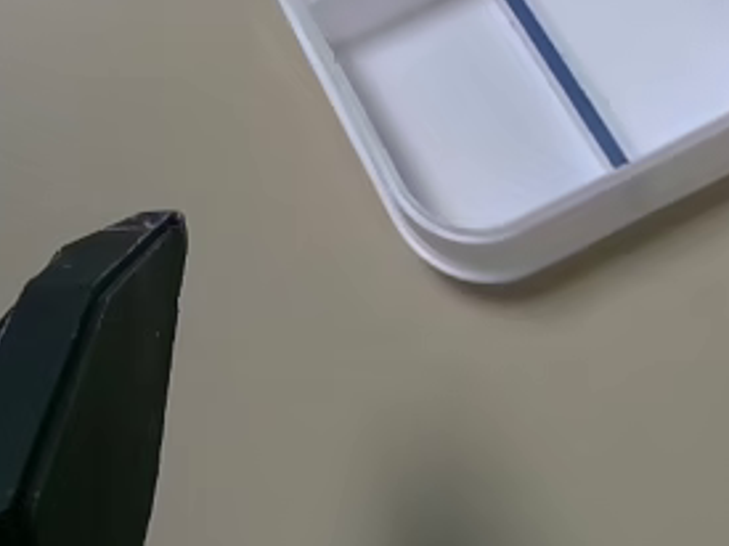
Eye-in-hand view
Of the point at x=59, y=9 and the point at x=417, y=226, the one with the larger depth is the point at x=59, y=9.
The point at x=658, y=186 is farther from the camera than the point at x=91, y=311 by 7.2 centimeters.
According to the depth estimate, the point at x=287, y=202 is 18.5 centimeters from the camera.
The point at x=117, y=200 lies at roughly 19.3 centimeters from the camera.
